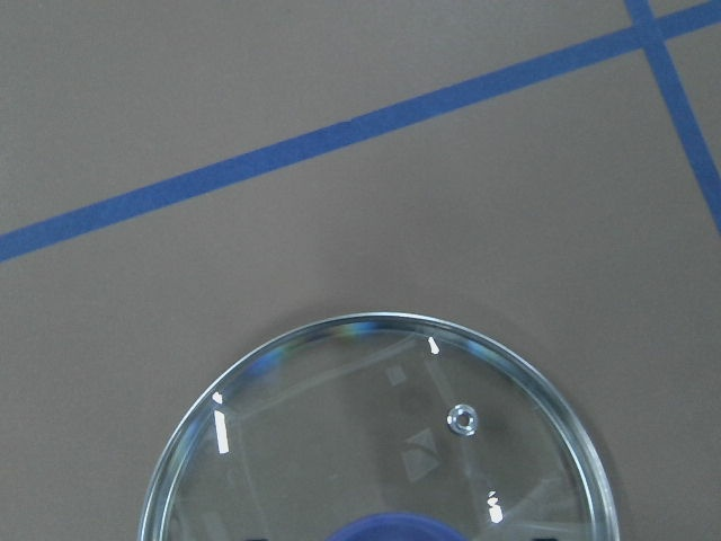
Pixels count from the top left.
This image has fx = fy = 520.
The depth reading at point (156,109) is 216 millimeters.
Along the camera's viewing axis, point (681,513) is 214 millimeters out.
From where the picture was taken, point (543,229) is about 221 millimeters away.
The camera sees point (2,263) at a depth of 207 millimeters.
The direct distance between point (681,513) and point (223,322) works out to 203 millimeters.
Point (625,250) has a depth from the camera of 222 millimeters.
